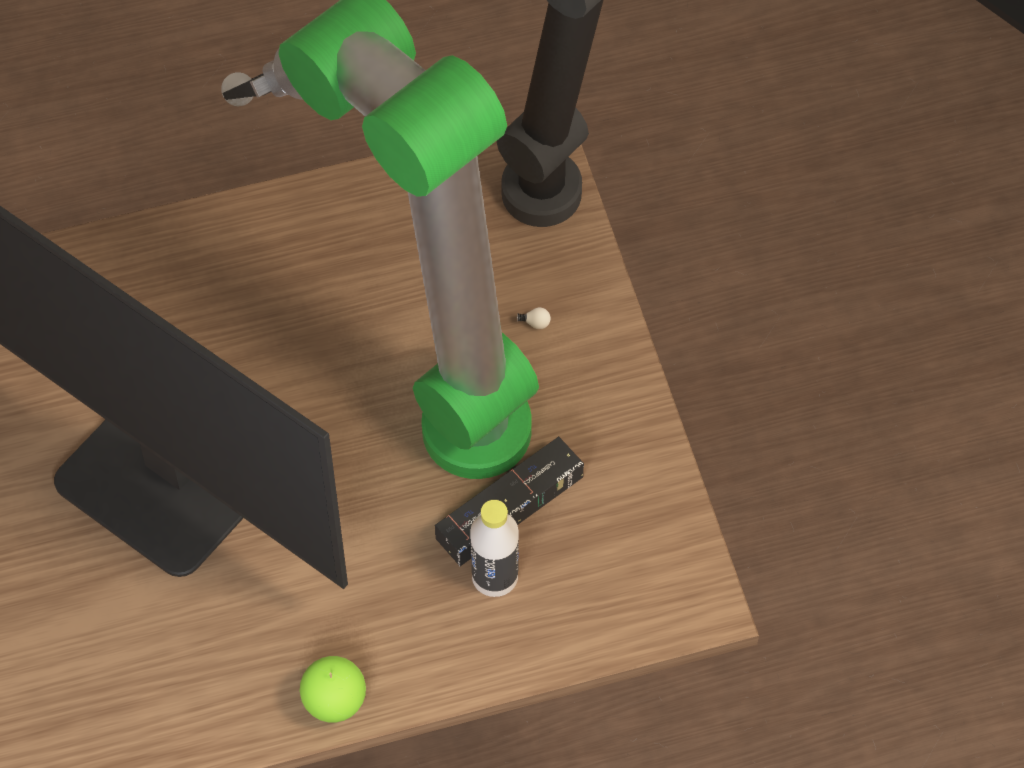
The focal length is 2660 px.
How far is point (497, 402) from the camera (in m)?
3.125
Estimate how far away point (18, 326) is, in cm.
311.4
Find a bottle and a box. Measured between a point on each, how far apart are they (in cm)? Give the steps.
Bottle: pixel (494, 550), depth ≈ 304.7 cm
Box: pixel (515, 494), depth ≈ 317.6 cm
Offset across the image ≈ 6.4 cm
Depth offset = 317.6 − 304.7 = 12.9 cm
Straight-line distance = √(offset across the image² + depth offset²) = √(6.4² + 12.9²) = 14.4 cm
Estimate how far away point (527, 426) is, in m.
3.226
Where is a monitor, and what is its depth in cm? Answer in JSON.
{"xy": [164, 420], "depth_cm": 302.1}
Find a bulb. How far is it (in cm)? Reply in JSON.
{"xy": [536, 318], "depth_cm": 331.3}
